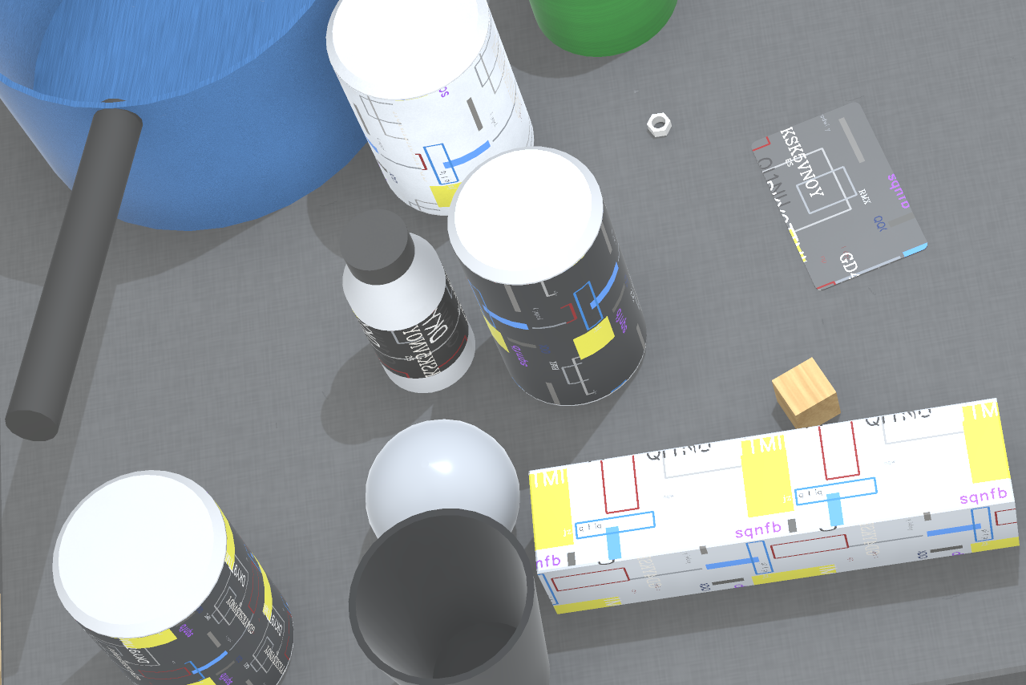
Operator: Estimate the distance between the camera and the cup at (450, 603). (Unit: centimetres) Leave out the unit.
Robot: 117
Operator: How far away does the block at (806, 395) sit from the point where this was shot (centimetres)? Leave out the unit.
Robot: 119
Operator: Please report the distance between the lens and the can at (427, 91). (Unit: centimetres) Leave out the unit.
Robot: 120
Operator: how far is it point (794, 285) to the block at (806, 395)
(Unit: centimetres) Leave out the unit.
Robot: 7
Operator: Is the nut at (656, 119) less than 80 cm away from where the picture was taken? Write 1 for yes and 0 for no.
Robot: 0
Operator: Estimate how far from the lens point (438, 172) is. (Unit: centimetres) Leave out the unit.
Robot: 126
Operator: How far away from the viewer does point (794, 285) sit (centimetres)? Leave out the unit.
Robot: 124
Operator: How far into the scene is point (826, 673), counting from the camera (centimetres)? Leave out the unit.
Robot: 115
